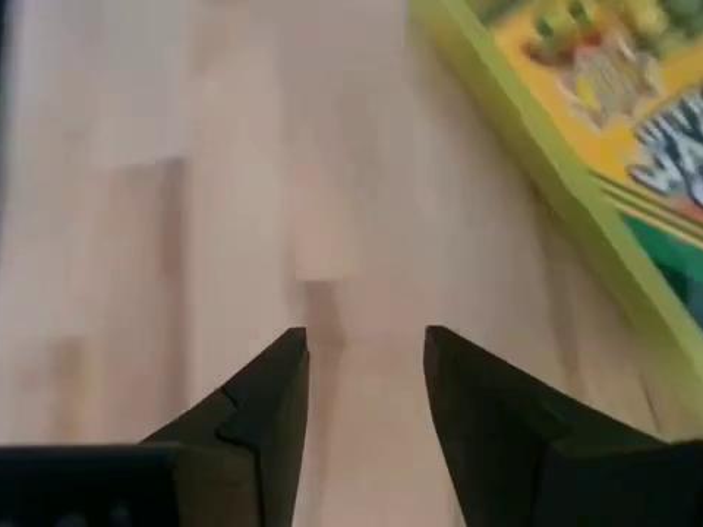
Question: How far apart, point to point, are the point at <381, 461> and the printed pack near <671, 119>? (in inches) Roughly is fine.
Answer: My estimate is 6 inches.

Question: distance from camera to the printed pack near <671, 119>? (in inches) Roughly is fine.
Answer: It's roughly 6 inches from the lens.

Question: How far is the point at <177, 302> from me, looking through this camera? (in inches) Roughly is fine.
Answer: Approximately 7 inches.

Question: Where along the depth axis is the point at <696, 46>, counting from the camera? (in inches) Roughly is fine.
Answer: I'd estimate 6 inches.

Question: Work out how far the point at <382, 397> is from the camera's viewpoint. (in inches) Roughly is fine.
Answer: Looks like 6 inches.

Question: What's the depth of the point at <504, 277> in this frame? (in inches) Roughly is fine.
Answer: Roughly 6 inches.

